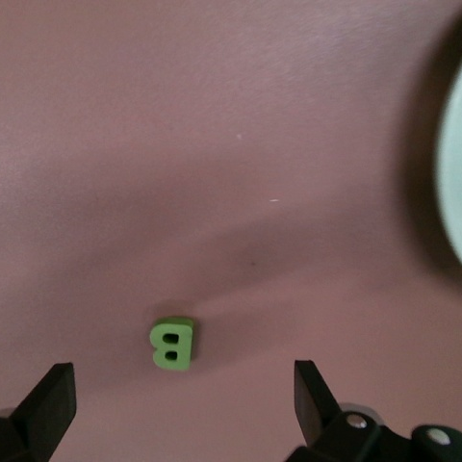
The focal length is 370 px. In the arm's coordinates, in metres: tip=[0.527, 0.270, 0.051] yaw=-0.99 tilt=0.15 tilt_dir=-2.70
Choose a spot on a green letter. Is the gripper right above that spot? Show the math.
Green letter: at (171, 332)
Going straight down, the gripper lands at: (191, 307)
Gap right in the image ≈ -0.011 m
Gap up in the image ≈ -0.012 m
Image right, in the arm's axes = (cos(yaw), sin(yaw)) = (cos(-0.99), sin(-0.99)) = (0.549, -0.836)
Image up, in the arm's axes = (-sin(yaw), cos(yaw)) = (0.836, 0.549)
Move = gap right × image right + gap up × image up = -0.011 × (0.549, -0.836) + (-0.012) × (0.836, 0.549) = (-0.016, 0.003) m
Target = tip + move = (0.527, 0.270) + (-0.016, 0.003) = (0.511, 0.273) m
Length of the move = √((-0.016)² + 0.003²) = 0.016 m
Lined up (within 0.02 m)? 0.016 < 0.02, so yes
